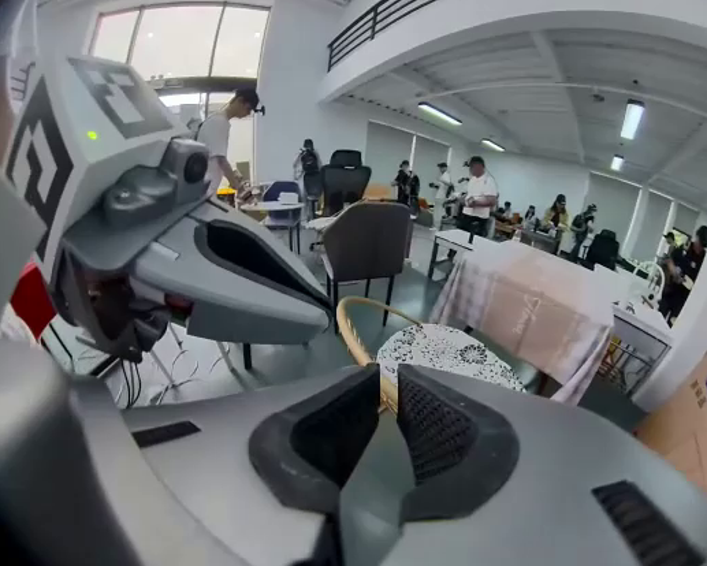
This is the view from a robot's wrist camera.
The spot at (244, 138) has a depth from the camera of 10.2 ft.
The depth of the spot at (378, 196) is 13.8 ft.
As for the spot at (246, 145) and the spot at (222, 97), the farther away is the spot at (246, 145).
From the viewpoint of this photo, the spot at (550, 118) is 6.1 ft away.
